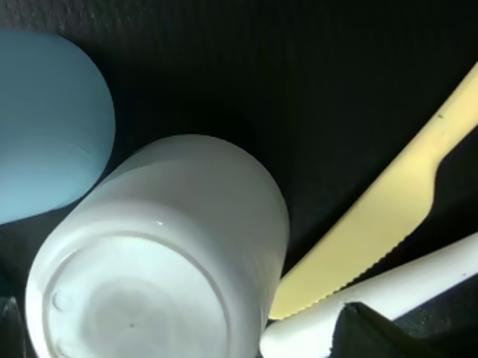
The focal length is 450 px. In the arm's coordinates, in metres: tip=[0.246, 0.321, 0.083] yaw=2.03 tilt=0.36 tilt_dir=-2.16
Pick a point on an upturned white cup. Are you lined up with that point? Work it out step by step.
Upturned white cup: at (154, 272)
Spot straight below the gripper: (184, 305)
Error right in the image ≈ -0.008 m
Error up in the image ≈ 0.007 m
Image right, in the arm's axes = (cos(yaw), sin(yaw)) = (cos(2.03), sin(2.03)) = (-0.443, 0.896)
Image up, in the arm's axes = (-sin(yaw), cos(yaw)) = (-0.896, -0.443)
Move = error right × image right + error up × image up = -0.008 × (-0.443, 0.896) + 0.007 × (-0.896, -0.443) = (-0.003, -0.010) m
Target = tip + move = (0.246, 0.321) + (-0.003, -0.010) = (0.243, 0.311) m
Distance to move = √((-0.003)² + (-0.010)²) = 0.010 m
Lined up (within 0.02 m)? 0.010 < 0.02, so yes
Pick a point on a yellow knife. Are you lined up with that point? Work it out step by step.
Yellow knife: at (459, 132)
Spot straight below the gripper: (184, 305)
Error right in the image ≈ 0.085 m
Error up in the image ≈ 0.037 m
Image right, in the arm's axes = (cos(yaw), sin(yaw)) = (cos(2.03), sin(2.03)) = (-0.443, 0.896)
Image up, in the arm's axes = (-sin(yaw), cos(yaw)) = (-0.896, -0.443)
Move = error right × image right + error up × image up = 0.085 × (-0.443, 0.896) + 0.037 × (-0.896, -0.443) = (-0.071, 0.060) m
Target = tip + move = (0.246, 0.321) + (-0.071, 0.060) = (0.175, 0.381) m
Distance to move = √((-0.071)² + 0.060²) = 0.093 m
Lined up (within 0.02 m)? 0.093 ≥ 0.02, so no
